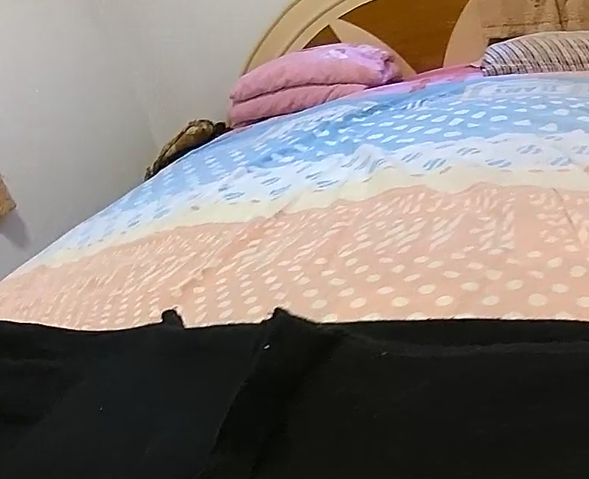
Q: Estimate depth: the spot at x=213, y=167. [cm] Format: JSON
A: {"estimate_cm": 99.0}
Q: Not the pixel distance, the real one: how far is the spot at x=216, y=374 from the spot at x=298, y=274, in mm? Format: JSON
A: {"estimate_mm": 123}
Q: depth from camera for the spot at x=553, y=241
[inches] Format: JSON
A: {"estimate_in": 10.1}
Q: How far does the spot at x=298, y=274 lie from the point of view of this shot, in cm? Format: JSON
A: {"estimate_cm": 31.9}
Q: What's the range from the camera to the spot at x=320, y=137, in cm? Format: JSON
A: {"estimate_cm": 89.6}
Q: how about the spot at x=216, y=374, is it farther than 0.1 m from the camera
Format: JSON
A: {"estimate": true}
